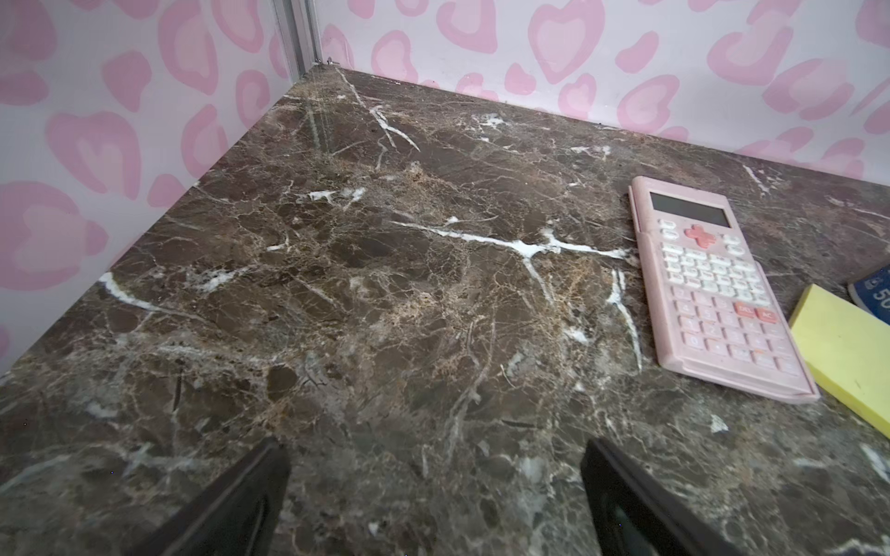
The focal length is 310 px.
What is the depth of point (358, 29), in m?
0.36
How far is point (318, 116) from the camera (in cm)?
30.4
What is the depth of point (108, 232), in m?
0.23
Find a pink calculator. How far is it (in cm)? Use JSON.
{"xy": [724, 340], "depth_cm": 18.4}
